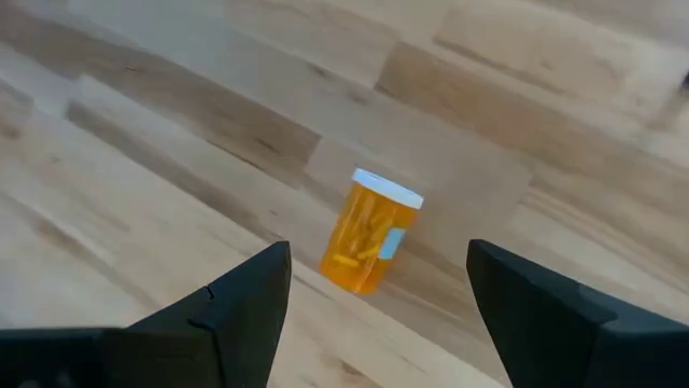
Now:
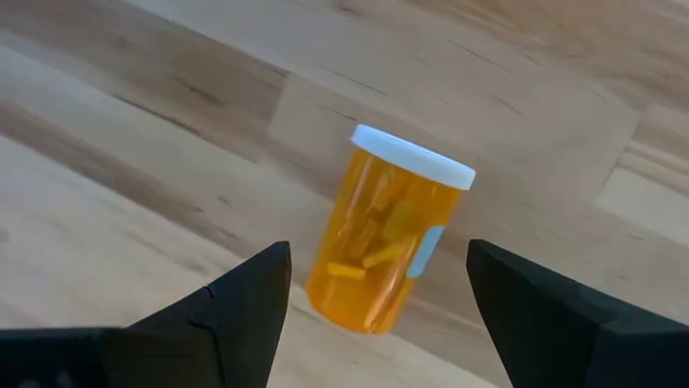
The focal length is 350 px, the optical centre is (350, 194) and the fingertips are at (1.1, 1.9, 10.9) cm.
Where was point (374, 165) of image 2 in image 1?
[363, 192]
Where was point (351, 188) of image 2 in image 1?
[349, 206]
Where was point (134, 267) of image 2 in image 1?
[209, 255]
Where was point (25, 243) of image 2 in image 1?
[140, 233]
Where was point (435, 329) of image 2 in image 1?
[398, 302]
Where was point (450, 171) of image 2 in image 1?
[408, 197]
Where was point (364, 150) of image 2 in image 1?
[358, 183]
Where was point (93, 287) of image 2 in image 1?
[180, 267]
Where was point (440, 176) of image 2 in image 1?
[402, 200]
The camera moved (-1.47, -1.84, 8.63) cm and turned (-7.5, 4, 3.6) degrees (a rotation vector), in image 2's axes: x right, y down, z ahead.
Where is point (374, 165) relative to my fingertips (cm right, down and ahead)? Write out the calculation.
Match in image 1: (363, 192)
Lens distortion: small
Without the rotation = (363, 192) rotated by (7.5, -4, -3.6) degrees = (337, 146)
Shift in x = 337 − 374 = -37 px
Pixels from centre = 337 − 350 = -13 px
Depth = (focal length × move right − pixels from centre × move ahead) / shift = (350 × (-1.47) − (-13) × 8.63) / (-37) = (-514.5 − (-112.19)) / (-37) = -402.31 / (-37) = 10.9 cm
Right of the camera = (x − centre x) × depth / focal length = (374 − 350) × 10.9 / 350 = 0.7 cm
Down from the camera = (y − centre y) × depth / focal length = (165 − 194) × 10.9 / 350 = -0.9 cm
Offset = (right, down, depth) − fingertips = (0.7, -0.9, 10.9) − (1.1, 1.9, 10.9) = (-0.4, -2.8, 0.0) cm
Is that point where the fingertips would close? no
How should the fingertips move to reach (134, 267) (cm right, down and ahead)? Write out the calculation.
Match in image 1: (209, 255)
Lens distortion: small
Without the rotation = (209, 255) rotated by (7.5, -4, -3.6) degrees = (185, 219)
Shift in x = 185 − 134 = 51 px
Pixels from centre = 185 − 350 = -165 px
Depth = (focal length × move right − pixels from centre × move ahead) / shift = (350 × (-1.47) − (-165) × 8.63) / 51 = (-514.5 − (-1423.95)) / 51 = 909.45 / 51 = 17.8 cm
Right of the camera ≈ -11.2 cm
Down from the camera ≈ 3.8 cm
Offset = (right, down, depth) − fingertips = (-11.2, 3.8, 17.8) − (1.1, 1.9, 10.9) = (-12.3, 1.9, 6.9) cm
Is that point where the fingertips would close? no
